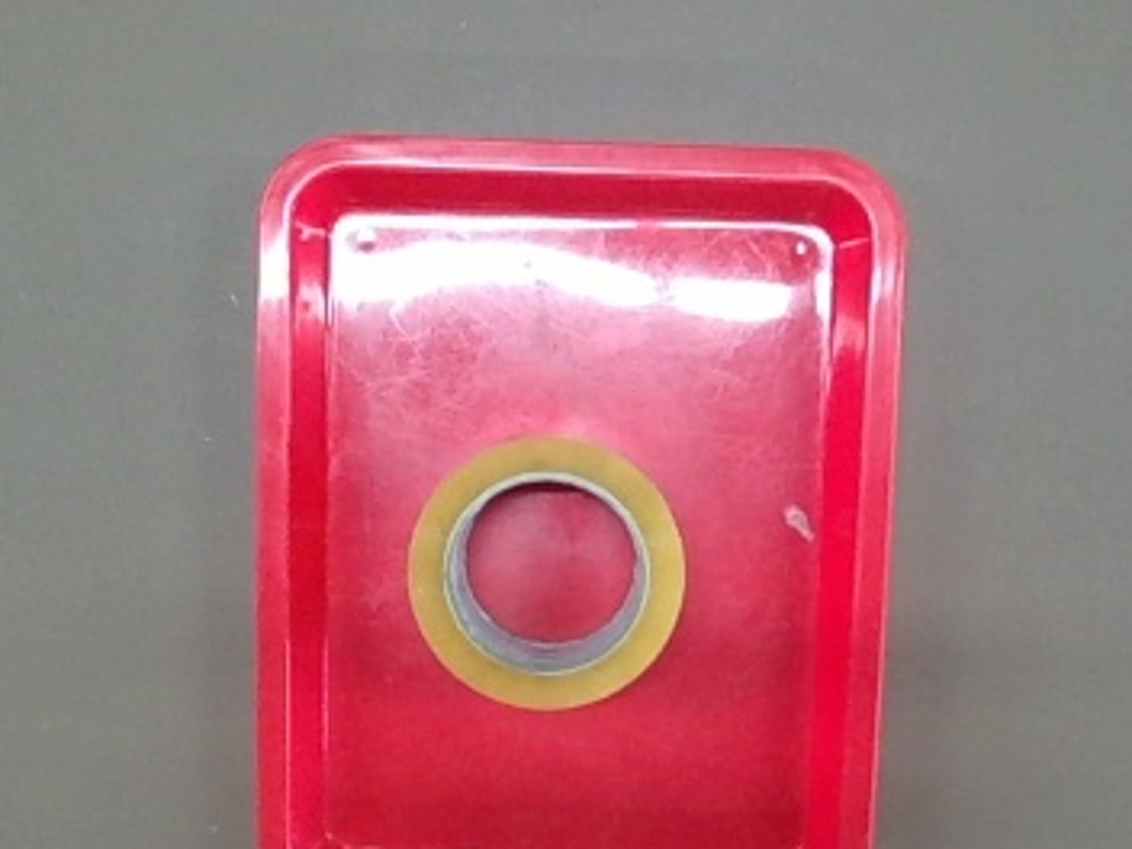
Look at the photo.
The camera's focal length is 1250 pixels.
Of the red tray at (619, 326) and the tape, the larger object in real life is the red tray.
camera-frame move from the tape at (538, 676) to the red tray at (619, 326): 0.03 m right, 0.15 m up and 0.04 m forward
